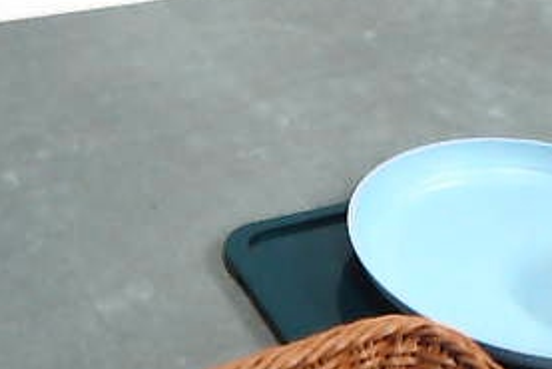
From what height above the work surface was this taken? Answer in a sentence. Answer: The lens's height over the work surface is 309 millimetres.
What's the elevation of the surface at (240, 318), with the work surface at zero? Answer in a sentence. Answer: Measured up from the work surface, the surface at (240, 318) is at 0 millimetres.
